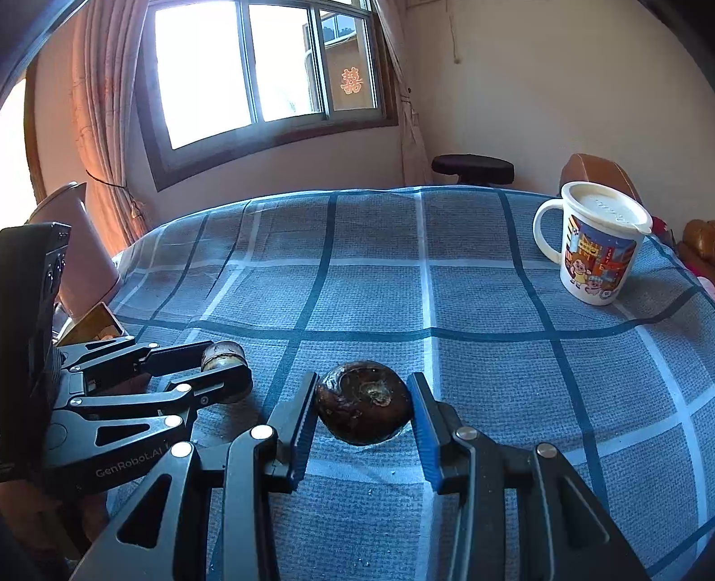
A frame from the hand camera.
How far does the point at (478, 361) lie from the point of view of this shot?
173 millimetres

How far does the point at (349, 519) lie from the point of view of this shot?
101 millimetres

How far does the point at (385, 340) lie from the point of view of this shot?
201 millimetres

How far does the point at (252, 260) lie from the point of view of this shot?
320 millimetres

